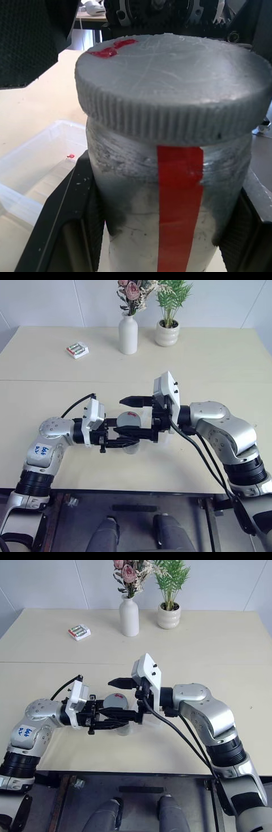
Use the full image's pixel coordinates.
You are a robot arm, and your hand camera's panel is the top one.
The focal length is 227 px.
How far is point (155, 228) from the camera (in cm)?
6.3
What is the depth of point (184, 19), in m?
0.117
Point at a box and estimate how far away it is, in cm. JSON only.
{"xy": [32, 177], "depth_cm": 23.7}
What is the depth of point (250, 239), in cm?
6.1
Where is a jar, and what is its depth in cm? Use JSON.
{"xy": [174, 188], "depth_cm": 5.5}
